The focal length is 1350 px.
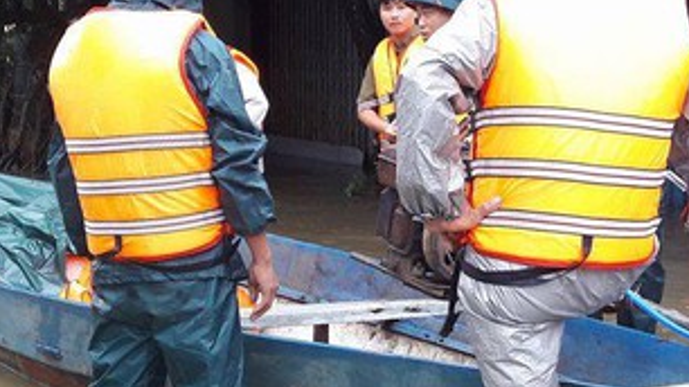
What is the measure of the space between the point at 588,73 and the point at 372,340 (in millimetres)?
2710

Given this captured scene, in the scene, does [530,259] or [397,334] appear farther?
[397,334]

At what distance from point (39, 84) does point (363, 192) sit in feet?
12.0

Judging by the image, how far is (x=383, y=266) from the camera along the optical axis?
6.25 meters

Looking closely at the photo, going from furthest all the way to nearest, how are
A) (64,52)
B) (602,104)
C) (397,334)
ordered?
(397,334), (64,52), (602,104)

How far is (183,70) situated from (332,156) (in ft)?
32.1

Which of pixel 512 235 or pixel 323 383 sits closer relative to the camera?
pixel 512 235

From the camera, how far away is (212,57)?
4078 mm

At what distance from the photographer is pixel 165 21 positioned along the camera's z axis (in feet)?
13.5

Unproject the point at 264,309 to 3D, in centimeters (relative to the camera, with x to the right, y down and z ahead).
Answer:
(-26, 38, 448)

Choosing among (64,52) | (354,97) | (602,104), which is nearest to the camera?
(602,104)

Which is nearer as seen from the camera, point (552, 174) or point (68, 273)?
point (552, 174)

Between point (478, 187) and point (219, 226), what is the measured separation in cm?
112

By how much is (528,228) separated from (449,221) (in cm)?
20

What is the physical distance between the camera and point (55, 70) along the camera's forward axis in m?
4.21

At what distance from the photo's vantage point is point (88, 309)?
5.21 m

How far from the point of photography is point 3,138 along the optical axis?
14425 mm

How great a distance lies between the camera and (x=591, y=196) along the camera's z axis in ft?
10.5

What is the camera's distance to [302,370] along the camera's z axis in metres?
4.55

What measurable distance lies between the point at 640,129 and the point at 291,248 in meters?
3.68

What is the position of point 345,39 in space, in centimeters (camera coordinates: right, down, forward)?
(2, -152, 1339)

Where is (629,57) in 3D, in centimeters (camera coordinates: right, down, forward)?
(68, -33, 320)

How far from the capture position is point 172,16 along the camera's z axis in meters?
4.13
